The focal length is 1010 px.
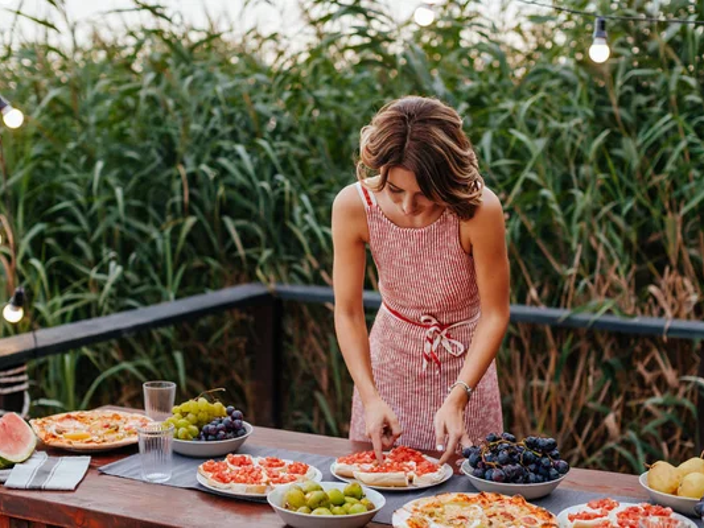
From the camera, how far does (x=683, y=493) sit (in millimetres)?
2064

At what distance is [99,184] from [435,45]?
1.60 metres

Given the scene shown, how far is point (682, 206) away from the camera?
12.5 feet

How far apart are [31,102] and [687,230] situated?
2918 mm

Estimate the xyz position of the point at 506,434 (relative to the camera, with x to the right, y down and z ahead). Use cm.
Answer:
(34, 38, 223)

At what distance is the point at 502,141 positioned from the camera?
4221 mm

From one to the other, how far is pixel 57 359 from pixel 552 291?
204 cm

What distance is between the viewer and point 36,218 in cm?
440

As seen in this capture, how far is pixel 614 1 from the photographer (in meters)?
4.03

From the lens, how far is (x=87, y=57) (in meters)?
4.64

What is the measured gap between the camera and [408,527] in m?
1.91

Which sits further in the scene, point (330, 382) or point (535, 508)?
point (330, 382)

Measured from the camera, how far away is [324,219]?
4.39 metres

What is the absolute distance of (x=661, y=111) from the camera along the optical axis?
387 cm

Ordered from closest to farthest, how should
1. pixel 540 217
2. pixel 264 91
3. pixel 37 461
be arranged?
pixel 37 461
pixel 540 217
pixel 264 91

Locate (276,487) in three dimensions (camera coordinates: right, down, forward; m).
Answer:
(-0.15, 0.46, 2.07)

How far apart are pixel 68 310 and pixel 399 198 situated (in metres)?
2.19

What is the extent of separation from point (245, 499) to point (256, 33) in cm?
304

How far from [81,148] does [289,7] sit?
1124 mm

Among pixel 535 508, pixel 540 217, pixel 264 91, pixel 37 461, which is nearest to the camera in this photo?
pixel 535 508

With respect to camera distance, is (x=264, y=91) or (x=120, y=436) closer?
(x=120, y=436)

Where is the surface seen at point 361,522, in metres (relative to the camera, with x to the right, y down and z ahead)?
(0.02, 0.50, 1.94)
